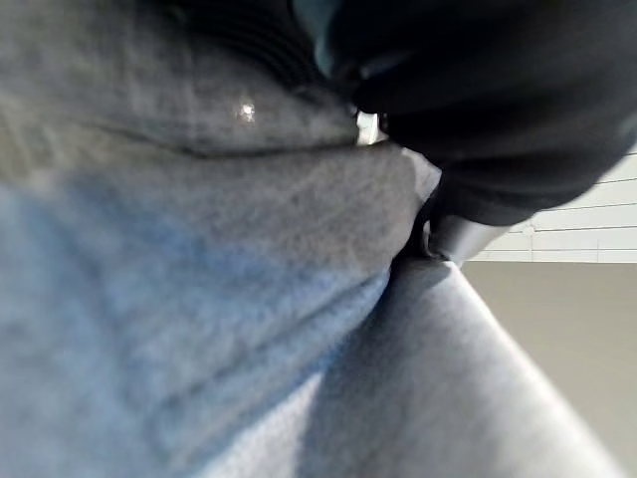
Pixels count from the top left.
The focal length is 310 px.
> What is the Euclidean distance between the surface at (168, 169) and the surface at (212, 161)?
0.8 cm
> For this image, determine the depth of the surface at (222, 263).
6.1 cm
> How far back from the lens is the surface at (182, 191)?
5.8 cm
